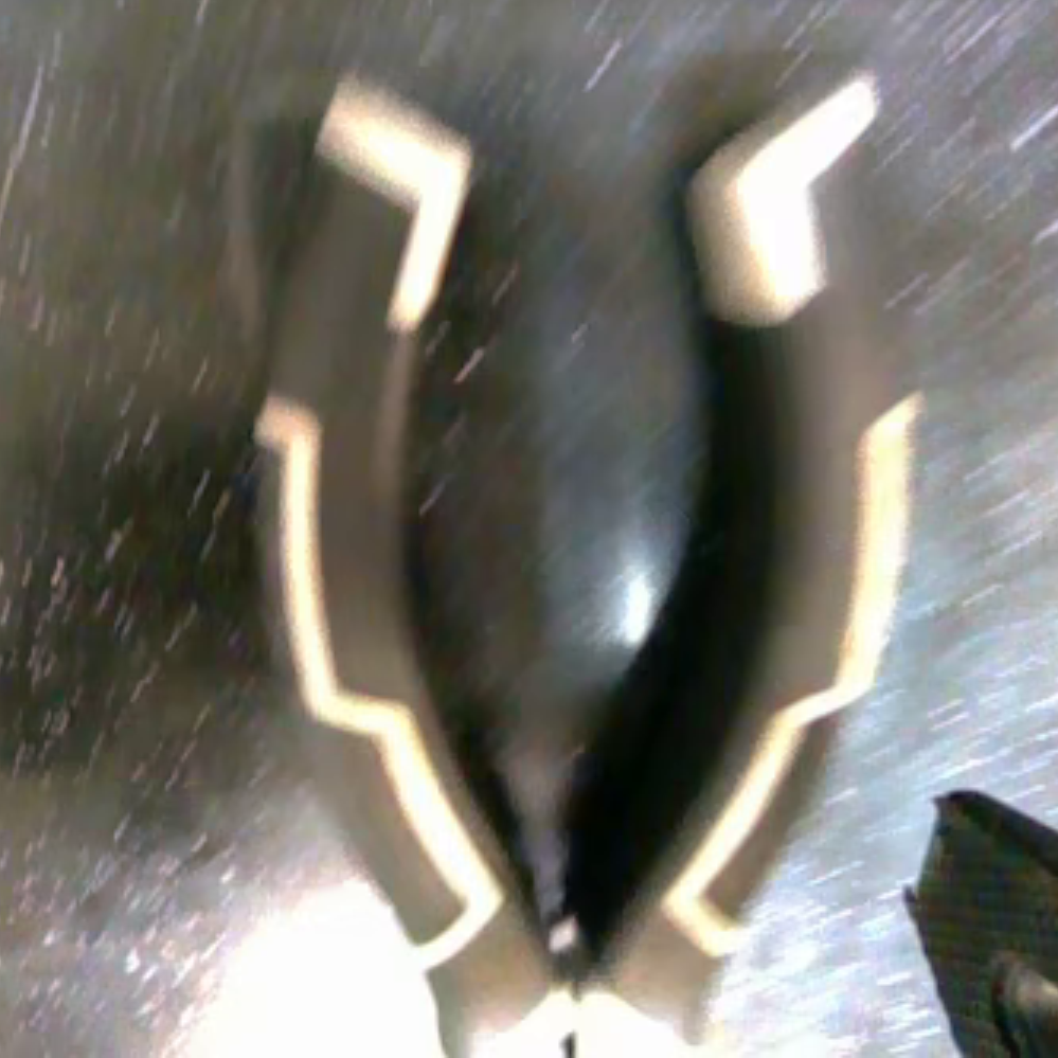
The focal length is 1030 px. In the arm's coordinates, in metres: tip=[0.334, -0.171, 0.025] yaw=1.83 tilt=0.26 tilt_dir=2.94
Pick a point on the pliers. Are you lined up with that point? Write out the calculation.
Pliers: at (786, 519)
Where the gripper would land: (399, 863)
Gap right in the picture ≈ 0.036 m
Gap up in the picture ≈ 0.033 m
Picture right, in the arm's axes = (cos(yaw), sin(yaw)) = (cos(1.83), sin(1.83)) = (-0.256, 0.967)
Picture up, in the arm's axes = (-sin(yaw), cos(yaw)) = (-0.967, -0.256)
Move = gap right × picture right + gap up × picture up = 0.036 × (-0.256, 0.967) + 0.033 × (-0.967, -0.256) = (-0.041, 0.026) m
Goal = tip + move = (0.334, -0.171) + (-0.041, 0.026) = (0.293, -0.145) m
Distance to move = √((-0.041)² + 0.026²) = 0.049 m
Lined up (within 0.02 m)? 0.049 ≥ 0.02, so no
